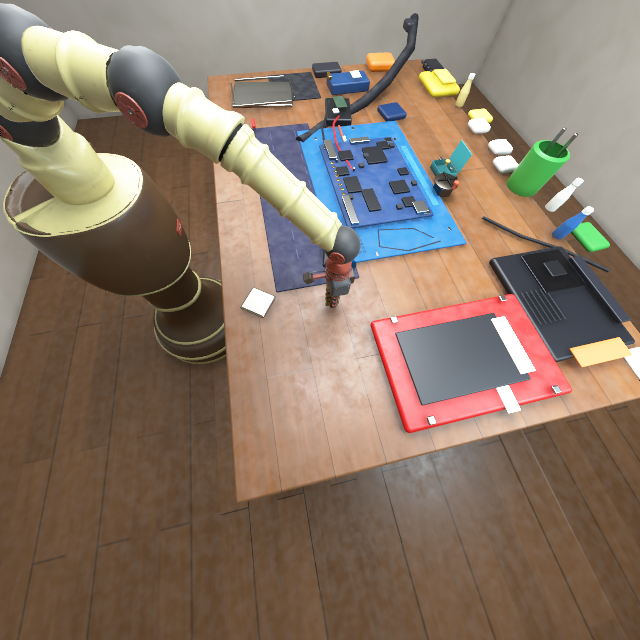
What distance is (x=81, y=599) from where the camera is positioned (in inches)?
42.66

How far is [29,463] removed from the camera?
1.286 m

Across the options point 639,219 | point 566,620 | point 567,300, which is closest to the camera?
point 567,300

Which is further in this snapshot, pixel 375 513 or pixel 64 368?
pixel 64 368

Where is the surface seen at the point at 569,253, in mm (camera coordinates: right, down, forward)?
(931, -248, 923)

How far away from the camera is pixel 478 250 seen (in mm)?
953

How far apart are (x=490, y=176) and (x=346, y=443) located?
130.1 centimetres

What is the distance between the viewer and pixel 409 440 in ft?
2.220

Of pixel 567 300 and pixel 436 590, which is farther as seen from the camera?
pixel 436 590

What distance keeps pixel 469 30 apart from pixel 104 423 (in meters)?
4.623

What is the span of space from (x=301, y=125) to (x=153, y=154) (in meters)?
1.897

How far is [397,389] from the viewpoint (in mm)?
705

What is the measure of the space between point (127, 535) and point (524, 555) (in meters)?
1.892

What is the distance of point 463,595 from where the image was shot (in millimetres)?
1116

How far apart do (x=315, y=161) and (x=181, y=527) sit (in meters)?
1.841

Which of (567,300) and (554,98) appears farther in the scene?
(554,98)

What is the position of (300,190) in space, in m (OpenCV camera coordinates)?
(-0.036, -0.241, 0.460)

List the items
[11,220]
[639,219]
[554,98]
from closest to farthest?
[11,220] → [639,219] → [554,98]

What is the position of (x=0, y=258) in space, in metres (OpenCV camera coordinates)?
(-2.039, -0.392, 1.578)

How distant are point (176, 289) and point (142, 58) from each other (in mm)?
853

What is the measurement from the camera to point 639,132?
5.759ft

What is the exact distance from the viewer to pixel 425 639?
1.057 meters

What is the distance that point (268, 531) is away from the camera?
1.194 m
